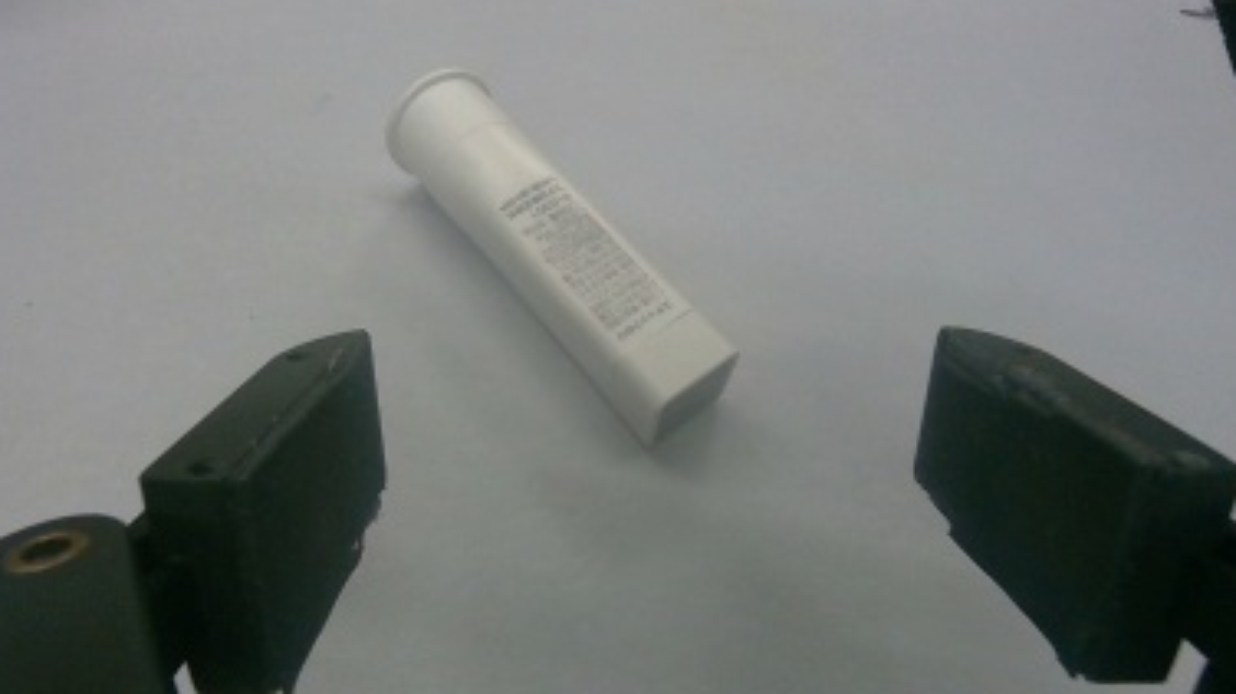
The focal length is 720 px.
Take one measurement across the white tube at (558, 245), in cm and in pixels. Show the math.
Actual size ≈ 2.1 cm
Edges: (514, 285), (595, 213)
Size in the image = √((595 - 514)² + (285 - 213)²) = 108 px
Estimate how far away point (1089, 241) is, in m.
0.166
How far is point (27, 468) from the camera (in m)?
0.130
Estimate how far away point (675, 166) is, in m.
0.175
